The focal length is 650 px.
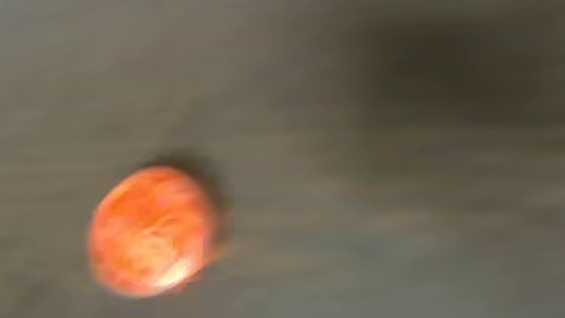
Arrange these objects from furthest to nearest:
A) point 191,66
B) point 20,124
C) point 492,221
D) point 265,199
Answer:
1. point 20,124
2. point 191,66
3. point 265,199
4. point 492,221

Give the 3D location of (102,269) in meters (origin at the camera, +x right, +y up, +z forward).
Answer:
(-0.086, -0.053, 0.308)

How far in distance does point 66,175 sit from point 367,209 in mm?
152

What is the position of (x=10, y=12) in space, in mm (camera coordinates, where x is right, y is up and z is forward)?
(-146, 78, 356)

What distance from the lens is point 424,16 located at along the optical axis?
11.44 inches

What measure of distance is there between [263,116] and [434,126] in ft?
0.26

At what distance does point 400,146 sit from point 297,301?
0.266ft

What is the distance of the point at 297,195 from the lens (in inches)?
11.40

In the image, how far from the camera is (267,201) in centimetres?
29.3

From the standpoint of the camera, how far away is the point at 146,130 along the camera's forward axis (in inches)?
12.52

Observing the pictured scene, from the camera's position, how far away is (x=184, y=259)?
273mm

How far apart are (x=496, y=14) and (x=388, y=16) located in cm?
4.7

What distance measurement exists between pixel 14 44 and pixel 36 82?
27mm

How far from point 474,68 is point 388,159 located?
54 mm

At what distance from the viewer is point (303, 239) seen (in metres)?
0.28

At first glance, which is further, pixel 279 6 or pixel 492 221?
pixel 279 6

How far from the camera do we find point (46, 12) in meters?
0.35

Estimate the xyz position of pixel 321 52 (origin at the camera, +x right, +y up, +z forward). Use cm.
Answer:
(1.8, 4.9, 30.1)

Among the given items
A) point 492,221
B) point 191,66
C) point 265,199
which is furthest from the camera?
point 191,66

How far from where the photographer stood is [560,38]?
272mm

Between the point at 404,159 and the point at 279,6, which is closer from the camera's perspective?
the point at 404,159

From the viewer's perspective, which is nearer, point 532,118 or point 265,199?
point 532,118

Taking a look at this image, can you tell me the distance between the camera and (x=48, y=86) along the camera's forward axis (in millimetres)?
339
